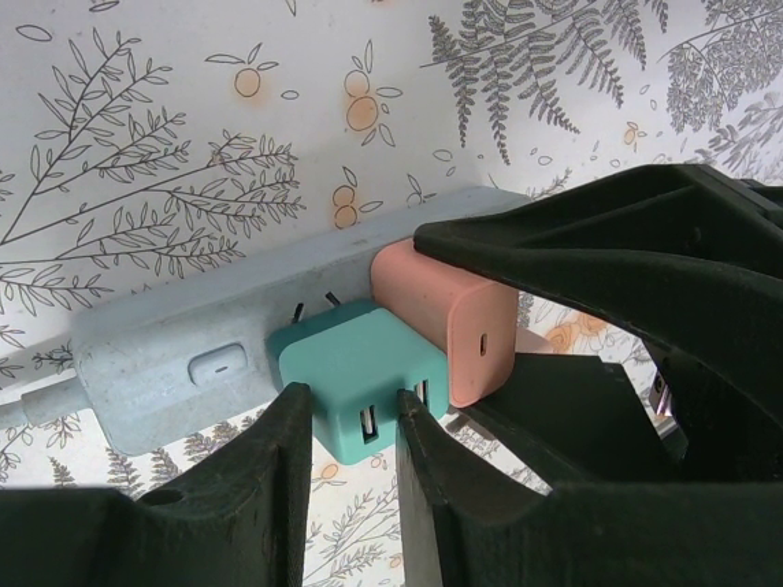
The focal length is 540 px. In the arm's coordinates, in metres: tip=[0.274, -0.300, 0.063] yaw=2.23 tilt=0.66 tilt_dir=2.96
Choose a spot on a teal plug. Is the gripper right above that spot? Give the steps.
Teal plug: pixel (351, 370)
Spot straight below the gripper: (349, 397)
Gap right in the image ≈ 0.003 m
Gap up in the image ≈ 0.007 m
Image right, in the arm's axes = (cos(yaw), sin(yaw)) = (cos(2.23), sin(2.23)) = (-0.612, 0.790)
Image up, in the arm's axes = (-sin(yaw), cos(yaw)) = (-0.790, -0.612)
Move = gap right × image right + gap up × image up = 0.003 × (-0.612, 0.790) + 0.007 × (-0.790, -0.612) = (-0.007, -0.002) m
Goal = tip + move = (0.274, -0.300) + (-0.007, -0.002) = (0.267, -0.302) m
Length of the move = √((-0.007)² + (-0.002)²) = 0.007 m
Lined up (within 0.02 m)? 0.007 < 0.02, so yes
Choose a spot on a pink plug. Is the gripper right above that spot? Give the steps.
Pink plug: pixel (440, 322)
Spot straight below the gripper: (349, 397)
Gap right in the image ≈ 0.030 m
Gap up in the image ≈ 0.016 m
Image right, in the arm's axes = (cos(yaw), sin(yaw)) = (cos(2.23), sin(2.23)) = (-0.612, 0.790)
Image up, in the arm's axes = (-sin(yaw), cos(yaw)) = (-0.790, -0.612)
Move = gap right × image right + gap up × image up = 0.030 × (-0.612, 0.790) + 0.016 × (-0.790, -0.612) = (-0.031, 0.014) m
Goal = tip + move = (0.274, -0.300) + (-0.031, 0.014) = (0.243, -0.286) m
Length of the move = √((-0.031)² + 0.014²) = 0.034 m
Lined up (within 0.02 m)? 0.034 ≥ 0.02, so no
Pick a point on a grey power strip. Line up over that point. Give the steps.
Grey power strip: pixel (173, 364)
Spot straight below the gripper: (349, 397)
Gap right in the image ≈ -0.040 m
Gap up in the image ≈ 0.003 m
Image right, in the arm's axes = (cos(yaw), sin(yaw)) = (cos(2.23), sin(2.23)) = (-0.612, 0.790)
Image up, in the arm's axes = (-sin(yaw), cos(yaw)) = (-0.790, -0.612)
Move = gap right × image right + gap up × image up = -0.040 × (-0.612, 0.790) + 0.003 × (-0.790, -0.612) = (0.022, -0.033) m
Goal = tip + move = (0.274, -0.300) + (0.022, -0.033) = (0.296, -0.333) m
Length of the move = √(0.022² + (-0.033)²) = 0.040 m
Lined up to begin with (within 0.02 m)? 0.040 ≥ 0.02, so no
